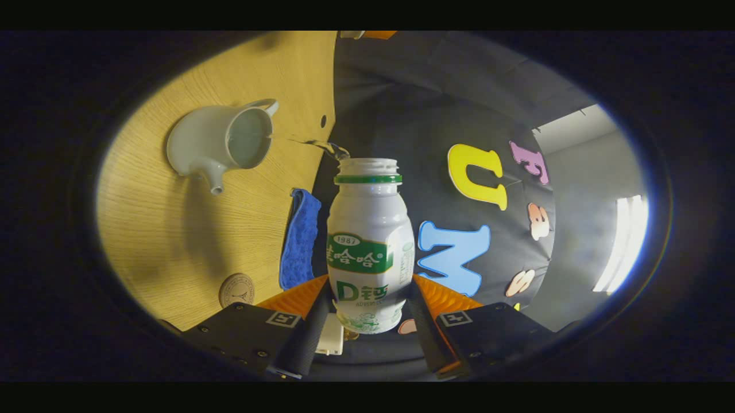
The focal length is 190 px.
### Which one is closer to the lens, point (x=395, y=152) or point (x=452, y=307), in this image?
point (x=452, y=307)

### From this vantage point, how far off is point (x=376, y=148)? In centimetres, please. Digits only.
60.9

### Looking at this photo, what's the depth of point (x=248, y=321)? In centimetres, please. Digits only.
6.4

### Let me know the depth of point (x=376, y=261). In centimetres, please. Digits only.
10.0

